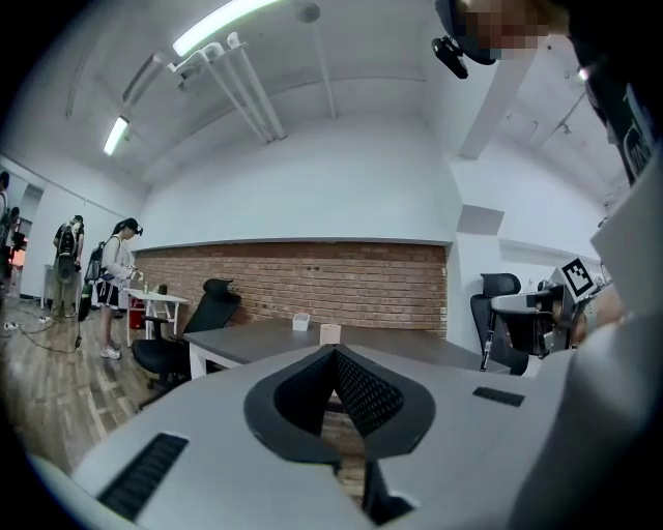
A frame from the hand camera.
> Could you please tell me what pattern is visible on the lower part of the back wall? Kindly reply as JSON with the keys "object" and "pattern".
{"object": "lower back wall", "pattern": "brick"}
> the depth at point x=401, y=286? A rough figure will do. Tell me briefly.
Point x=401, y=286 is at a depth of 1.2 m.
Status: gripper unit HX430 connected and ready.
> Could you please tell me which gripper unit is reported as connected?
Gripper unit HX430
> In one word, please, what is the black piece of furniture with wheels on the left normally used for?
Sitting
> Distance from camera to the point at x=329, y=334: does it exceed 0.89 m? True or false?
false
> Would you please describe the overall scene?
This is a wide-angle view of a bright indoor room with white upper walls, a wood-look floor and ceiling lights. A dark-topped table with two small containers on it stands in the middle, with black office chairs on either side. People wearing backpacks are standing on the left, and part of another person is visible on the right.
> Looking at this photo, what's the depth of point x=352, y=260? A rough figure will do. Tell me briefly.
Point x=352, y=260 has a depth from the camera of 1.3 m.
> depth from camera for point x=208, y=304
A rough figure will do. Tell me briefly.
Point x=208, y=304 has a depth from the camera of 1.2 m.
